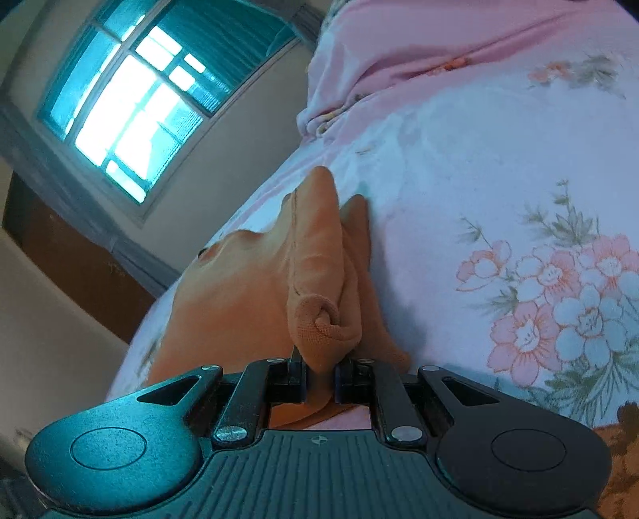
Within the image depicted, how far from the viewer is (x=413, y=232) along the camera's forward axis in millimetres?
196

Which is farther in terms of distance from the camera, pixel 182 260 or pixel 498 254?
pixel 182 260

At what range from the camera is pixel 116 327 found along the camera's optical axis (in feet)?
7.123

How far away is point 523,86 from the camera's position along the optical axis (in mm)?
197

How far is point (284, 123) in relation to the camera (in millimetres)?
1505

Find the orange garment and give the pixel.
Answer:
[316, 280]

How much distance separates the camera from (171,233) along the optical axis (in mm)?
1793

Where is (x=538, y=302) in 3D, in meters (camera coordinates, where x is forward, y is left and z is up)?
(0.100, -0.091, -0.011)

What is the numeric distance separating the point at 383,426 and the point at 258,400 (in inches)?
1.28

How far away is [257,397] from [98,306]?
276.9 cm

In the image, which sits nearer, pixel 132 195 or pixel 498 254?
pixel 498 254

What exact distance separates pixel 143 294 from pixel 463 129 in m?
2.330

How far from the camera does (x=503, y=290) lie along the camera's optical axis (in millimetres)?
117

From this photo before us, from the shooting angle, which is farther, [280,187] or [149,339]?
[149,339]

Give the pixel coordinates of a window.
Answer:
[132, 108]

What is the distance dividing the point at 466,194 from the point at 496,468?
6.98 inches

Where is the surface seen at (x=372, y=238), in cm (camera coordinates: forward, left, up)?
(23.0, -4.0, 3.0)

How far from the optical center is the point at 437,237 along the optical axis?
0.570 feet

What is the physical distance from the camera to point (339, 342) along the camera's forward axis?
10.4 cm
